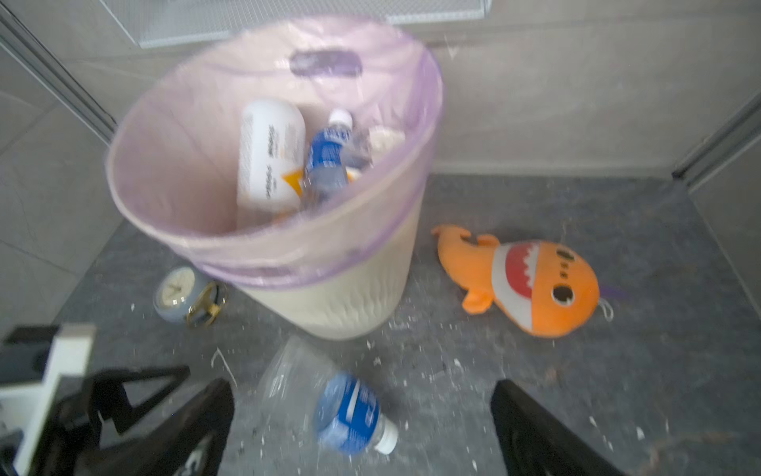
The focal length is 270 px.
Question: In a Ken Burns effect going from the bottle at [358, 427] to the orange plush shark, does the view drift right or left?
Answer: Right

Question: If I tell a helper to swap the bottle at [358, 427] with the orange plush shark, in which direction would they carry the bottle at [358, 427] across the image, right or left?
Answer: Right

